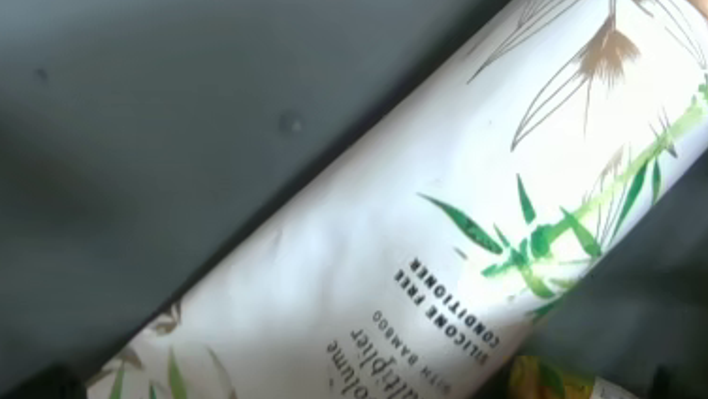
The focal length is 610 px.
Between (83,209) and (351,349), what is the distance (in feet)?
0.257

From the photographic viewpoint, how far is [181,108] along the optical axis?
0.152m

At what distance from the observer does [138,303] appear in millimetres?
150

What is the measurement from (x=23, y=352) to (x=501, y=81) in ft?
0.421

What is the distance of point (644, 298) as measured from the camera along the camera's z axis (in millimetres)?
153

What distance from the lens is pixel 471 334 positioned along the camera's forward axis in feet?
0.381

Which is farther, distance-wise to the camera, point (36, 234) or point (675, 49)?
point (36, 234)

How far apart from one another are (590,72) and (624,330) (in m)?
0.071

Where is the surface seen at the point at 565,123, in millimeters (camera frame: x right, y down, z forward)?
(40, -15, 116)

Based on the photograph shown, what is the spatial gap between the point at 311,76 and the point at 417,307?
0.068 meters

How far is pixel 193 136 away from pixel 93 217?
3.1 cm

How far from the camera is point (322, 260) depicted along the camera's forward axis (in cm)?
12.1

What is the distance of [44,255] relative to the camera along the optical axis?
0.492ft

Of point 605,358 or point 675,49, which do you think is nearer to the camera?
point 675,49

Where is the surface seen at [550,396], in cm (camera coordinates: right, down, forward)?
(3.8, 3.8, 11.7)

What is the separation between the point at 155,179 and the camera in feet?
0.497

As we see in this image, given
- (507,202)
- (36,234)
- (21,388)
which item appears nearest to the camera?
(21,388)

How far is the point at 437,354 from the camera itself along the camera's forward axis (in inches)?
4.55

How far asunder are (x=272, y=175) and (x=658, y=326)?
0.103 meters

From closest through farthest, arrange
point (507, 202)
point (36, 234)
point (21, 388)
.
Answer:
1. point (21, 388)
2. point (507, 202)
3. point (36, 234)

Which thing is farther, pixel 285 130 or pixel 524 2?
pixel 285 130

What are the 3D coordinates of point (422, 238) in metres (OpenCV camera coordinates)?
(0.013, 0.007, 0.116)

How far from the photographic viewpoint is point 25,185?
0.150 m
